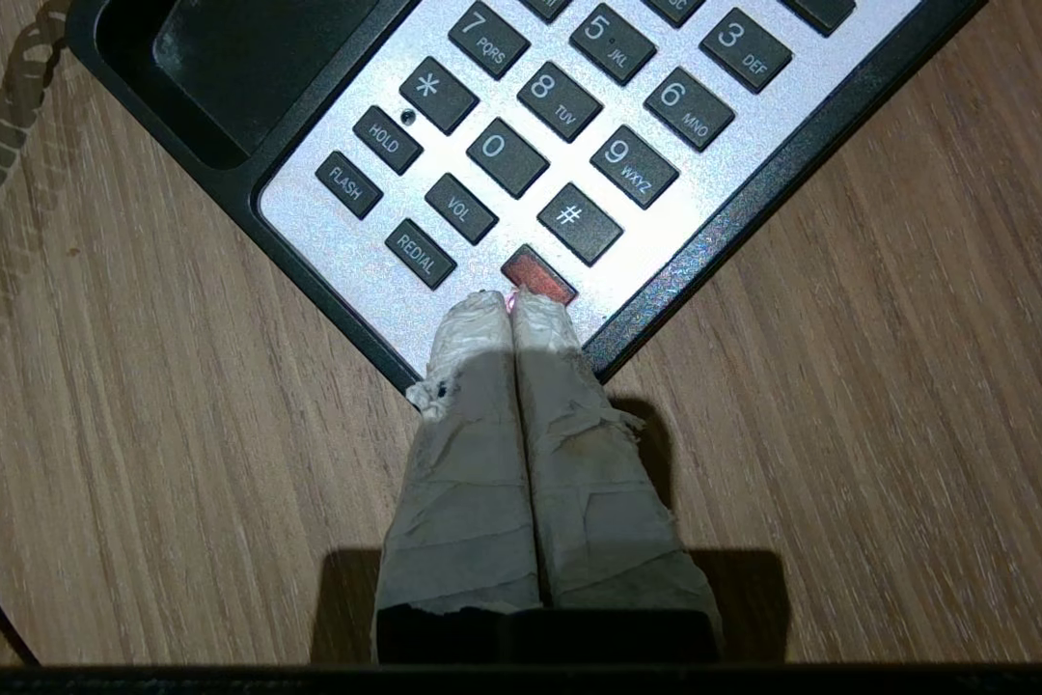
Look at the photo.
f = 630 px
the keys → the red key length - 3 centimetres
